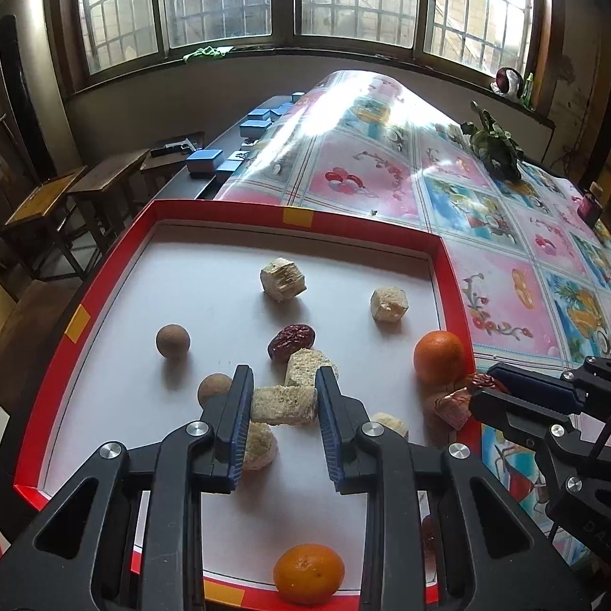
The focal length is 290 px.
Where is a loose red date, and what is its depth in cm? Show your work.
Pixel: (291, 342)
Edges: (268, 355), (313, 329)
Size in pixels = sqrt((313 - 268)^2 + (355 - 329)^2) = 52 px
Actual size: about 3.1 cm
Depth = focal length * actual size / size in pixels = 290 * 3.1 / 52 = 17.3 cm
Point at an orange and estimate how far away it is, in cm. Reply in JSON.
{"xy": [439, 357], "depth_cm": 15.1}
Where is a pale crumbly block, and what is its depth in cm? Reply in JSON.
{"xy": [284, 405], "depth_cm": 10.6}
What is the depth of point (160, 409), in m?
0.157
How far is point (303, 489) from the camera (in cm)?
13.4
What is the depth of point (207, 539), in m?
0.114
